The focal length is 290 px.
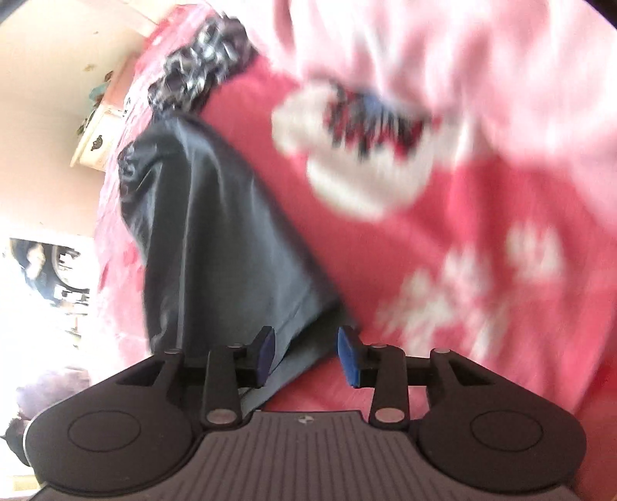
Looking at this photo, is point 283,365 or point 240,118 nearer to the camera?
point 283,365

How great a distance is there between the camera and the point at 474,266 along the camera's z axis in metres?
0.159

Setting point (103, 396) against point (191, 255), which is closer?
point (103, 396)

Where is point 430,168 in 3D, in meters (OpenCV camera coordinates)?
(0.086, -0.068, 0.183)

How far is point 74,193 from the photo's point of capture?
1.157 m

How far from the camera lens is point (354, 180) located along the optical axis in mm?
216

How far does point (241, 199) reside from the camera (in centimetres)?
26.7

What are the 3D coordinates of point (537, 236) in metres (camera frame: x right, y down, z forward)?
(0.141, -0.018, 0.136)

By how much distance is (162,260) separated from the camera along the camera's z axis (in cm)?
33.4

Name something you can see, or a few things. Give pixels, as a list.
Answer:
- cream wall (50, 77)

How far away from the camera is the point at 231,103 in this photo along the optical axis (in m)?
0.326

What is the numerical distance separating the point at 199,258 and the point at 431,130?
0.242 metres

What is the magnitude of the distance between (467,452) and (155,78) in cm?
84.7

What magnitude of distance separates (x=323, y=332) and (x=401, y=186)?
0.384ft

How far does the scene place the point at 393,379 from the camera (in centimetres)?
7.3

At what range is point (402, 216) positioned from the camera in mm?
192

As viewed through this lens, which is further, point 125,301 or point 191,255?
point 125,301

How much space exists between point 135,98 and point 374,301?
859 mm
